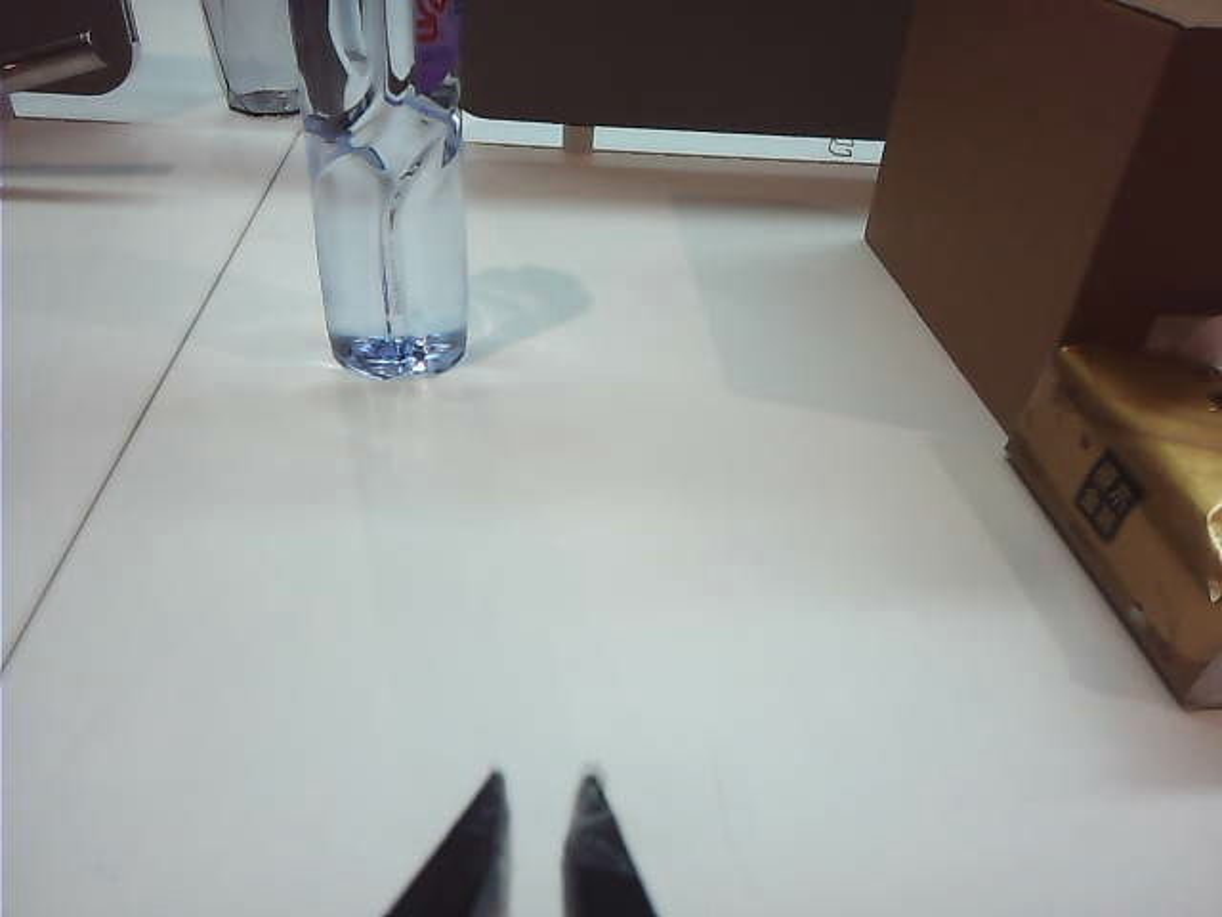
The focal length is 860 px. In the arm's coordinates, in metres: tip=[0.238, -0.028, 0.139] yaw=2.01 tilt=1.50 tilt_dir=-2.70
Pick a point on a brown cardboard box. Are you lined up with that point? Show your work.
Brown cardboard box: at (1045, 211)
Where the gripper would land if lowered vertically: below the picture
Error right in the picture ~ 0.180 m
Error up in the picture ~ 0.305 m
Picture right, in the arm's axes = (cos(yaw), sin(yaw)) = (cos(2.01), sin(2.01)) = (-0.425, 0.905)
Picture up, in the arm's axes = (-sin(yaw), cos(yaw)) = (-0.905, -0.425)
Move = error right * picture right + error up * picture up = 0.180 * (-0.425, 0.905) + 0.305 * (-0.905, -0.425) = (-0.353, 0.033) m
Goal = tip + move = (0.238, -0.028) + (-0.353, 0.033) = (-0.115, 0.005) m
Distance to move = sqrt((-0.353)**2 + 0.033**2) = 0.355 m
Lined up (within 0.02 m)? 0.355 >= 0.02, so no
